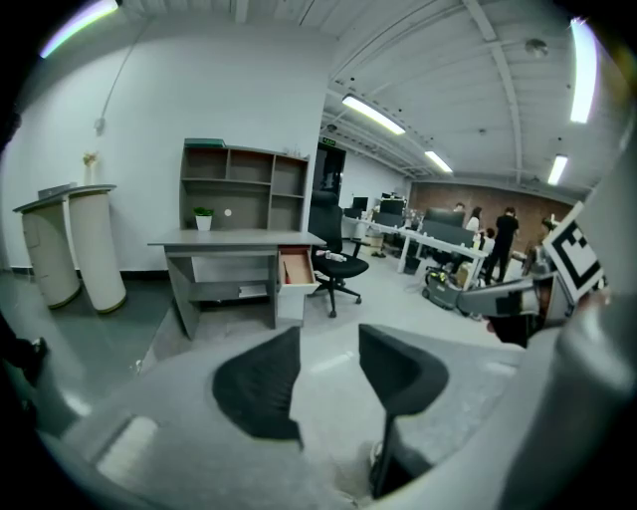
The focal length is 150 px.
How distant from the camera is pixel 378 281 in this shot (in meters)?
2.317

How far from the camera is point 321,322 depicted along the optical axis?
51.73 inches

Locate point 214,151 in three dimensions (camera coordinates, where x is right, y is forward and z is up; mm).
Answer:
(-810, 838, 738)

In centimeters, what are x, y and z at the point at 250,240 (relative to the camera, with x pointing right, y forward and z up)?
(-43.6, 82.9, 6.8)

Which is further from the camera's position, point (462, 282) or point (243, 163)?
point (462, 282)

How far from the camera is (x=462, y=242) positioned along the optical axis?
172.1cm

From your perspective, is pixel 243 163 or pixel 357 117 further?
pixel 357 117

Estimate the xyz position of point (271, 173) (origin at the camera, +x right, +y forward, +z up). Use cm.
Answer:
(-43.7, 111.1, 64.0)

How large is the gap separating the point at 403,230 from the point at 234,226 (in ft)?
8.669

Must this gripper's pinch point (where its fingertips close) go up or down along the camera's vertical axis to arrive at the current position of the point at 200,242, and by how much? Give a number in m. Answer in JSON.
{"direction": "up", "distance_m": 0.104}

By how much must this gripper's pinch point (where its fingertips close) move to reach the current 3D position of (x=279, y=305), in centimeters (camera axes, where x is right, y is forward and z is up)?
(-35.7, 98.3, -35.6)

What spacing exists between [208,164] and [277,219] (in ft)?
2.348

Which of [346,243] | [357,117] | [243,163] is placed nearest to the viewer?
[243,163]

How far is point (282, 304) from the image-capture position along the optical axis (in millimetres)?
1100

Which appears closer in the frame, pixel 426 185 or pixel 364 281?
pixel 364 281

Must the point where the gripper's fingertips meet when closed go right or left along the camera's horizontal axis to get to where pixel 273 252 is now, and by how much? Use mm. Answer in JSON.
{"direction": "left", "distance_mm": 329}

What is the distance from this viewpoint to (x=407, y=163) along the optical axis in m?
4.203

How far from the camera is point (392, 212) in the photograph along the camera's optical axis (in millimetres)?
2904

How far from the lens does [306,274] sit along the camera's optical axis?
97.3 centimetres

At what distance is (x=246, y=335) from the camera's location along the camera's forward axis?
3.339 ft

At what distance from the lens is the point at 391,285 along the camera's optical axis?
222.0cm

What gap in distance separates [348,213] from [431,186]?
3.443 meters

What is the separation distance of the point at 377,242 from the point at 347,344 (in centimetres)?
299.8

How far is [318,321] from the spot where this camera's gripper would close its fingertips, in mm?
1351

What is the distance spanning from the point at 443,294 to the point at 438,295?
7.9 cm

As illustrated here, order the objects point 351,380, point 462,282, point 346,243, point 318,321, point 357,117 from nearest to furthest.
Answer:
point 351,380
point 318,321
point 462,282
point 357,117
point 346,243

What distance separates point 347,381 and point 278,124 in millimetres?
1946
